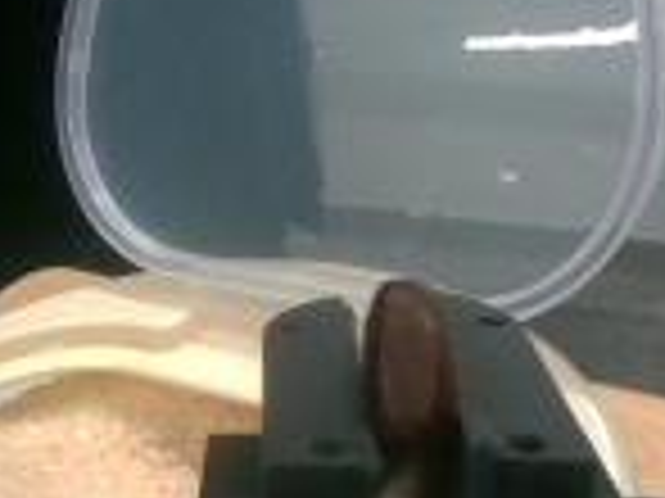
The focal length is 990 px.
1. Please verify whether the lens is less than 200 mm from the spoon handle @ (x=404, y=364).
Yes.
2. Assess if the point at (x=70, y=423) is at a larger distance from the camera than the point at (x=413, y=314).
Yes.
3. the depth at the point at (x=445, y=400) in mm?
88 mm.
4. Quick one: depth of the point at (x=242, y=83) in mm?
254 mm.
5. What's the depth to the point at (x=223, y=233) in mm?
262 mm.
